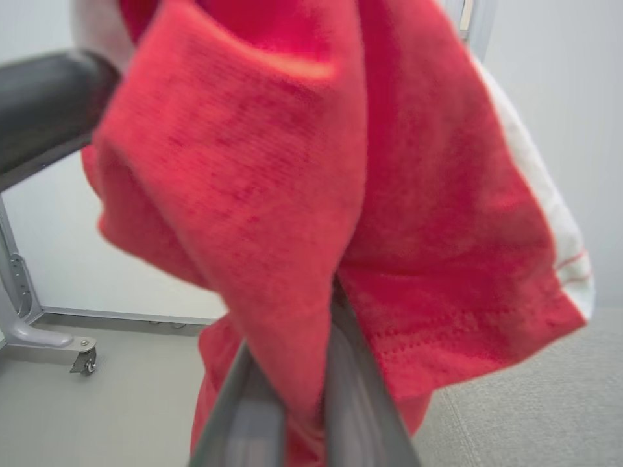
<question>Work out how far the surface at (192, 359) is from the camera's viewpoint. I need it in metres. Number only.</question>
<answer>0.821</answer>
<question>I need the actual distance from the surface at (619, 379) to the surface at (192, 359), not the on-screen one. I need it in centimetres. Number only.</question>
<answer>84.2</answer>
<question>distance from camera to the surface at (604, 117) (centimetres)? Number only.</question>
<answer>61.8</answer>
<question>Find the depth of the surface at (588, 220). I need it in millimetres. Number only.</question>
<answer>704</answer>
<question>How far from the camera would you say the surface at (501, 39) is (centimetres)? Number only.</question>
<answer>57.5</answer>
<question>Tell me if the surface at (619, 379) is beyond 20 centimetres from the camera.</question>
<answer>Yes</answer>
